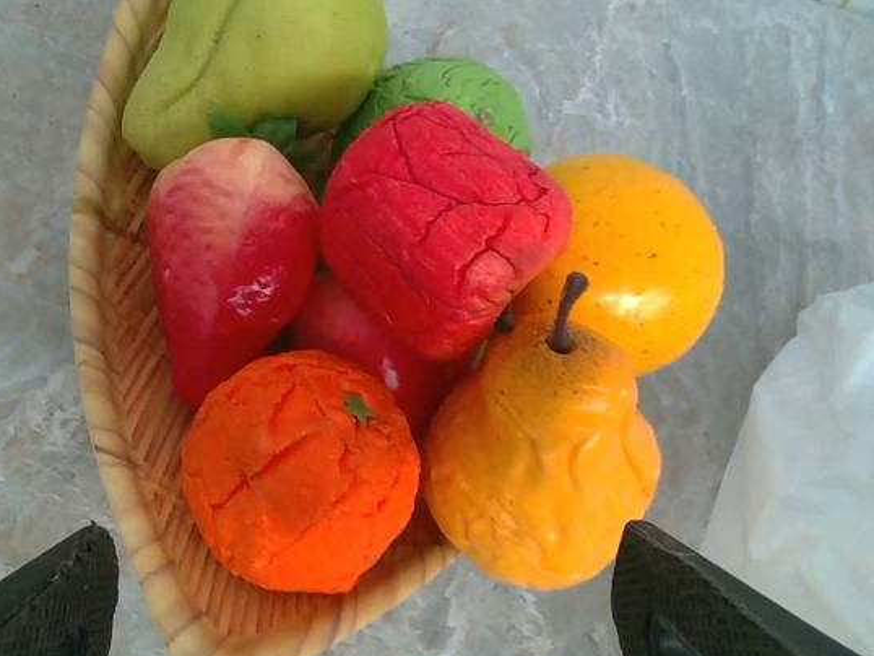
Operator: Would the yellow-green fruit at column 278, row 28 sit on the right once the photo is rotated through 180 degrees?
Options: yes | no
Robot: yes
Operator: Starting at the middle of the photo, does the path to the orange fruit at column 645, row 242 head away from or towards the left border?
Options: towards | away from
Robot: away from
Operator: If the picture stays fixed, which way must the frame move to put the yellow-green fruit at column 278, row 28 in the centre, left or right?
Options: left | right
Robot: left
Operator: If the image's left-right axis were kept as is, which side of the orange fruit at column 645, row 242 would the mottled red fruit at column 441, row 223 be on: right or left?
Options: right | left
Robot: left
Operator: Suppose the gripper picks items starting from the bottom of the frame and working up. Which of the yellow-green fruit at column 278, row 28 or the mottled red fruit at column 441, row 223 does it pick first?
Options: the yellow-green fruit | the mottled red fruit
Robot: the mottled red fruit
